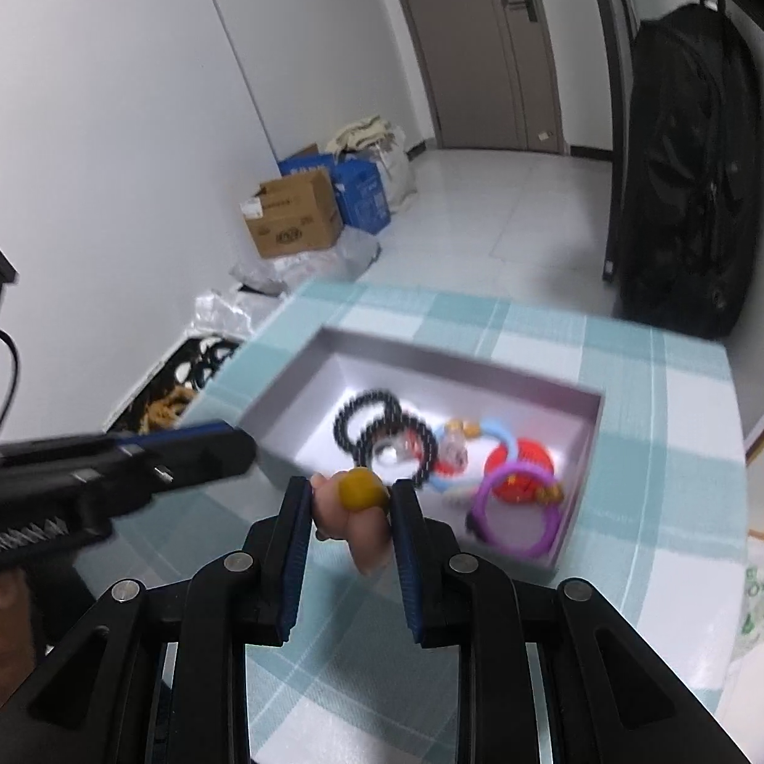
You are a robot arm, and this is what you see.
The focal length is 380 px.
Seen from the camera, is the motion left or right when the hand shifts sideways from where the red disc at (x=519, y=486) is to where the yellow ball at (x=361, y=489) is?
left

If the camera were centred on the yellow ball and should pan to centre the red disc, which pan direction would be an error, right or left?
left

A robot reported the red disc as the less distant object compared with the yellow ball. Was that report accurate?
no

